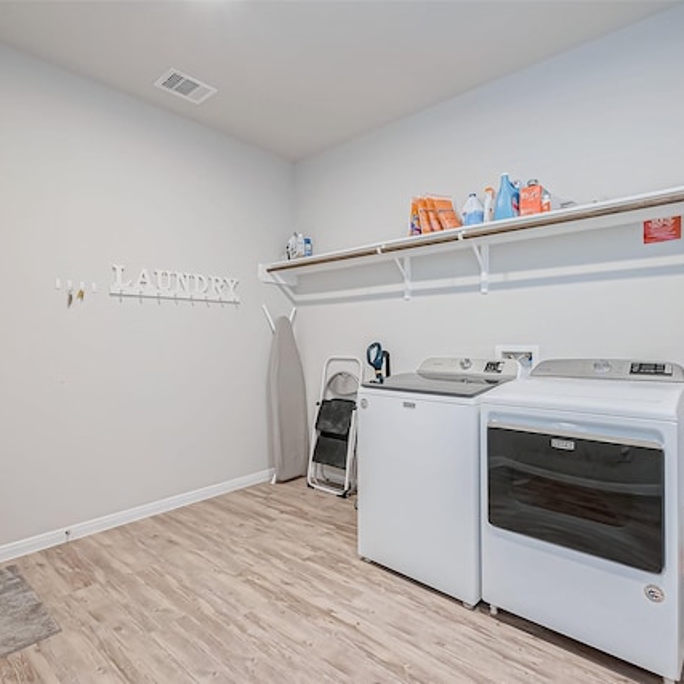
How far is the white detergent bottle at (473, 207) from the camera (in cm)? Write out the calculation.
Opposite edges: (473, 192), (473, 225)
Real size ≈ 18.6 cm
Size in the image = 225 - 192 = 33 px
Focal length ≈ 430 px
Depth = focal length × real size / size in the image = 430 × 18.6 / 33 = 242.4 cm
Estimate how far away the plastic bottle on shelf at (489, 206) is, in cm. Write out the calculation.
Opposite edges: (490, 186), (487, 222)
Real size ≈ 20.2 cm
Size in the image = √((490 - 487)² + (222 - 186)²) = 36 px
Depth = focal length × real size / size in the image = 430 × 20.2 / 36 = 241.3 cm
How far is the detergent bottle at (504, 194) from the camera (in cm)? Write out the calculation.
Opposite edges: (506, 173), (505, 219)
Real size ≈ 24.8 cm
Size in the image = √((506 - 505)² + (219 - 173)²) = 46 px
Depth = focal length × real size / size in the image = 430 × 24.8 / 46 = 231.8 cm
